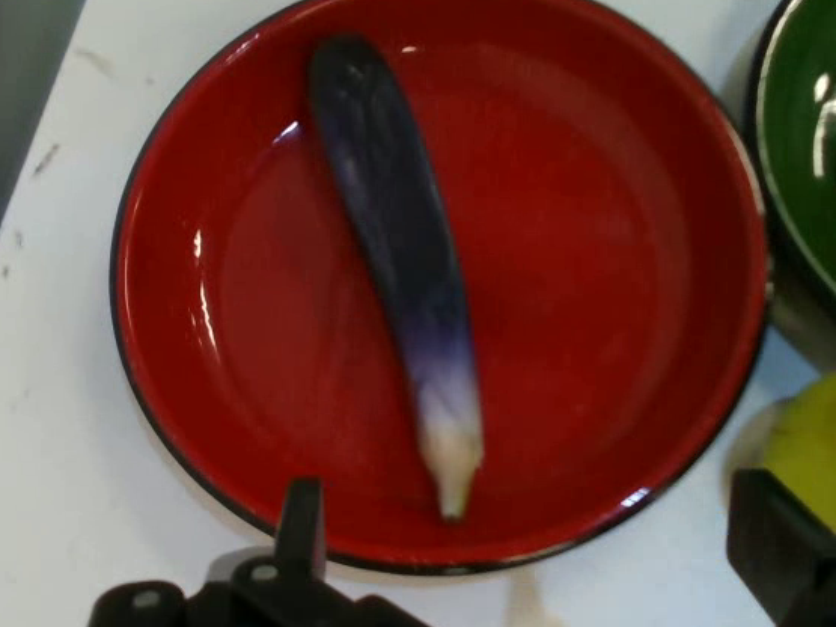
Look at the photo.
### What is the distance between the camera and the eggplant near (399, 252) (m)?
I'd estimate 0.339 m.

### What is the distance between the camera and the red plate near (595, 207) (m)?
I'd estimate 0.372 m.

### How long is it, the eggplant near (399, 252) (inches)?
About 7.1 in, I think.

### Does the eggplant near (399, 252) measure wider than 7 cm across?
No.

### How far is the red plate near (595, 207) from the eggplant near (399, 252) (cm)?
9.0 cm or so.

